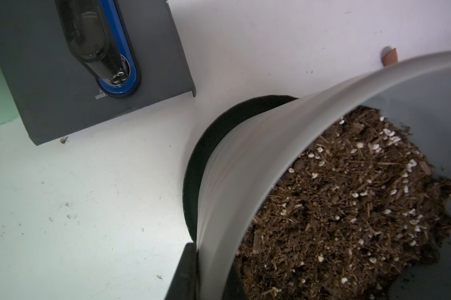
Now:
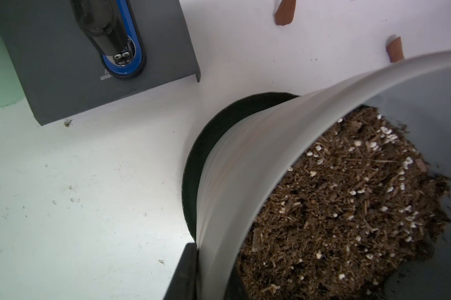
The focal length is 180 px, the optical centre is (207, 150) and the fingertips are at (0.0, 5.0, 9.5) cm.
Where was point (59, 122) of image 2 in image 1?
[54, 140]
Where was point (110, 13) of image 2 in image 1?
[102, 38]
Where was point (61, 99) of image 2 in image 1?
[56, 119]
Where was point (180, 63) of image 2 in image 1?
[175, 81]
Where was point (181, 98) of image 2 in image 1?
[178, 112]
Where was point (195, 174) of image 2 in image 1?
[195, 182]
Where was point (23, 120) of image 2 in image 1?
[18, 139]
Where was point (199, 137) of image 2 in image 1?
[198, 143]
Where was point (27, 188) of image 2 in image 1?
[23, 206]
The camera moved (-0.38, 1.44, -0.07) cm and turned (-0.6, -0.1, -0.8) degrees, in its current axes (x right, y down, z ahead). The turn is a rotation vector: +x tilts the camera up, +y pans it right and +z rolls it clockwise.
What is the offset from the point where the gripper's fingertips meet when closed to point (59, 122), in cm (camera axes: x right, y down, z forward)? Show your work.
Same point in image 1: (54, 140)
Lens distortion: small, but non-square pixels can throw off triangulation
Estimated depth: about 21.7 cm
Right of the camera: about -17.9 cm
Down from the camera: about -3.2 cm
From the fingertips = (right, down, depth) - fingertips = (-17.9, -3.2, 21.7) - (0.0, 5.0, 9.5) = (-17.9, -8.2, 12.2) cm
Would closing now pinch that exact spot? no
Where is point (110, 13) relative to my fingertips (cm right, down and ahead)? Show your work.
Same point in image 1: (102, 38)
Lens distortion: small, but non-square pixels can throw off triangulation
Estimated depth: about 12.5 cm
Right of the camera: about -6.8 cm
Down from the camera: about -8.9 cm
From the fingertips = (right, down, depth) - fingertips = (-6.8, -8.9, 12.5) - (0.0, 5.0, 9.5) = (-6.8, -13.9, 3.0) cm
Would closing now pinch that exact spot? no
